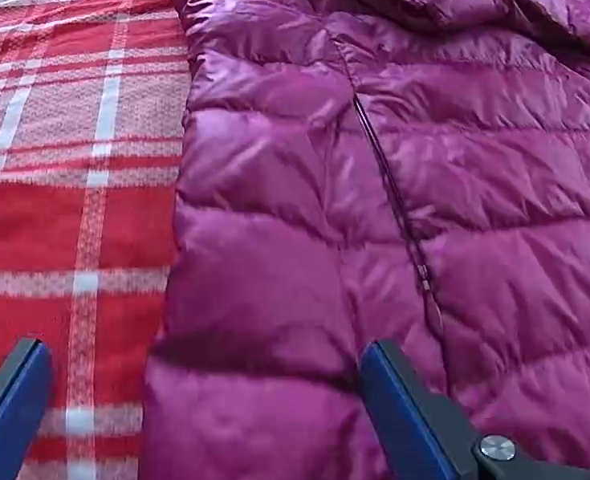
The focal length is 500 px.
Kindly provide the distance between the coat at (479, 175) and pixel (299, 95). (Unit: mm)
About 71mm
